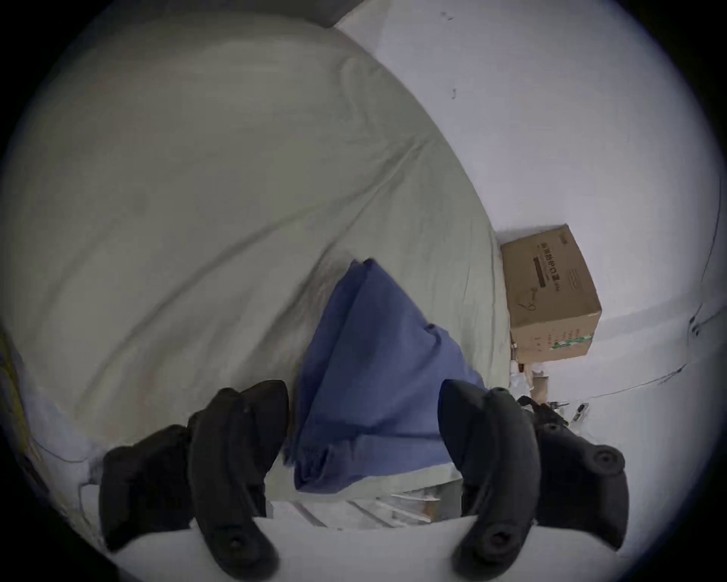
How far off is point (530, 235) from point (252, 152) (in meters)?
1.455

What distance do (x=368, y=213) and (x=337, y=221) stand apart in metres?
0.048

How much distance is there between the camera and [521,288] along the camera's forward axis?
0.925 m

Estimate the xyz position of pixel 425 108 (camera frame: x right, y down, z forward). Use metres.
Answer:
(0.275, -0.822, 0.708)

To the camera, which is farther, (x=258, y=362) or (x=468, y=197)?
(x=468, y=197)

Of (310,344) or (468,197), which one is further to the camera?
(468,197)

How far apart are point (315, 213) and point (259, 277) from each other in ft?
0.241

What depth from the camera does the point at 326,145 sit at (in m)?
0.192

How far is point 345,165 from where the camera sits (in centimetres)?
20.6

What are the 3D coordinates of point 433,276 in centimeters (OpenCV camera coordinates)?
(9.8, -2.1, 29.3)

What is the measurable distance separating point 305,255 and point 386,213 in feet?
0.430

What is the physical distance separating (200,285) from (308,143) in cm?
16.6

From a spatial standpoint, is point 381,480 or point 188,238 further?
point 381,480

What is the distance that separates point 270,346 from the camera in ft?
0.379

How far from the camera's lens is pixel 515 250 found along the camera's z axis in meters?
1.075

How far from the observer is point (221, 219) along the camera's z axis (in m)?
0.108

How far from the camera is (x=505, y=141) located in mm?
693

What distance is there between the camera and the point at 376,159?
25.9cm

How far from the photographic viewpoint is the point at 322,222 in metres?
0.166

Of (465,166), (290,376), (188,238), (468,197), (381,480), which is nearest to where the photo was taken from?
(188,238)

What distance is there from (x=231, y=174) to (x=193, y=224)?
4.7 centimetres

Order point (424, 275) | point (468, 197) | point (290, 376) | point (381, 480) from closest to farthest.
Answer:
1. point (290, 376)
2. point (381, 480)
3. point (424, 275)
4. point (468, 197)

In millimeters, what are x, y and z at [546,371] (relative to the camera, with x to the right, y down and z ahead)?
(1558, 675, 1317)
